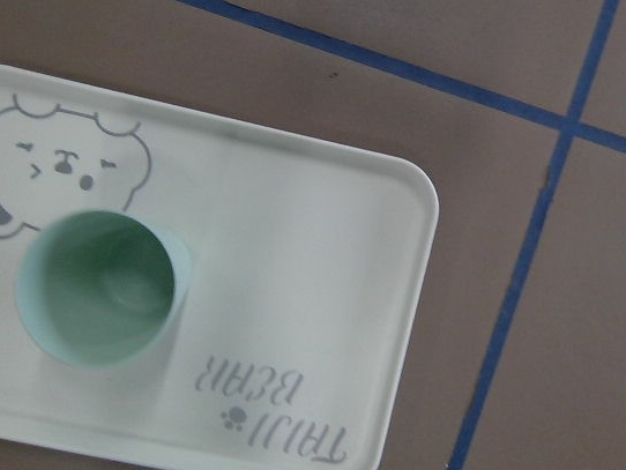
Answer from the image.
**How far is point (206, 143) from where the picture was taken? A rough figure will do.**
That's 34 cm.

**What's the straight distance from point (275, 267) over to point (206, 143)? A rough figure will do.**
Straight line: 9 cm.

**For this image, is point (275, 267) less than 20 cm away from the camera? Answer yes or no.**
no

